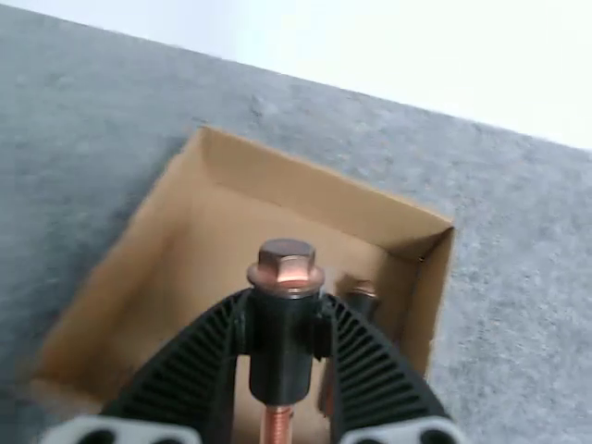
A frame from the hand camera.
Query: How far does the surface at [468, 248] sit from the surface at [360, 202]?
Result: ~3.8 inches.
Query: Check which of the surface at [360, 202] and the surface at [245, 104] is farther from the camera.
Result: The surface at [245, 104].
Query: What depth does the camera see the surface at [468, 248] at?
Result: ~11.4 inches.
